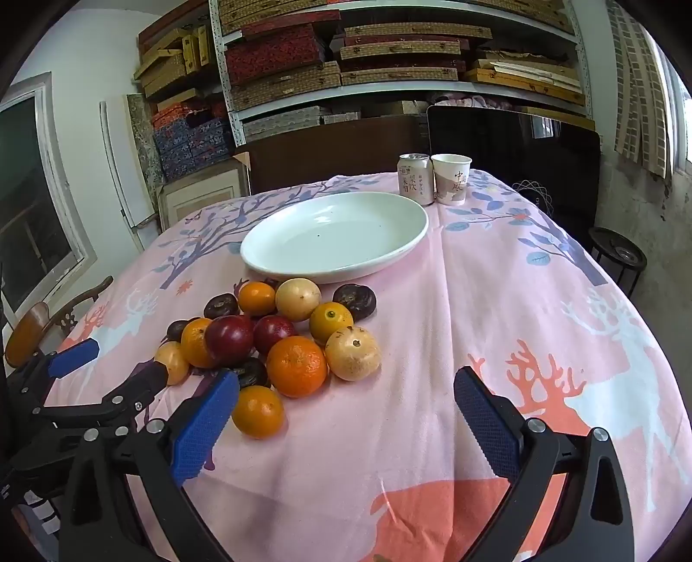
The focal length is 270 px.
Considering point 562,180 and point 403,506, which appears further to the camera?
point 562,180

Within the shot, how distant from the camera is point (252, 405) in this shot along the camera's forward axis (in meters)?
0.154

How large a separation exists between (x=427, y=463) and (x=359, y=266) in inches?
7.14

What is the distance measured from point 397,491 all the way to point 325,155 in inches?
49.42

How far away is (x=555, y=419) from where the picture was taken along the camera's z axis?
13.0 cm

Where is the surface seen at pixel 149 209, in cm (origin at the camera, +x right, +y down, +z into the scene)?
(-119.5, -51.6, 122.0)

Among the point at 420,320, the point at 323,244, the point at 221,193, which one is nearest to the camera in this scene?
the point at 420,320

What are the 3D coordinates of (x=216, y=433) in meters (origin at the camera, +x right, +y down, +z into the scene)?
(-0.048, 0.050, 0.079)

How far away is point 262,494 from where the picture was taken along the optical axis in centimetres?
12.9

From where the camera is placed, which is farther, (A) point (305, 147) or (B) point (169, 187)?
(B) point (169, 187)

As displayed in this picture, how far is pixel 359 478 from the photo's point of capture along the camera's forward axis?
13.4cm

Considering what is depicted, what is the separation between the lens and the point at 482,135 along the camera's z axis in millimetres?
883

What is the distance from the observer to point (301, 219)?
1.422 ft

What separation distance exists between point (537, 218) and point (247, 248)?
43.8 cm

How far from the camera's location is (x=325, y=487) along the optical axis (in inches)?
5.17

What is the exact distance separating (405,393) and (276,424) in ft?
0.302

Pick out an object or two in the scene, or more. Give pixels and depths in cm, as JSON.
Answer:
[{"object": "paper cup", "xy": [451, 179], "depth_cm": 39.7}]

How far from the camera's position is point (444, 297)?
251 millimetres
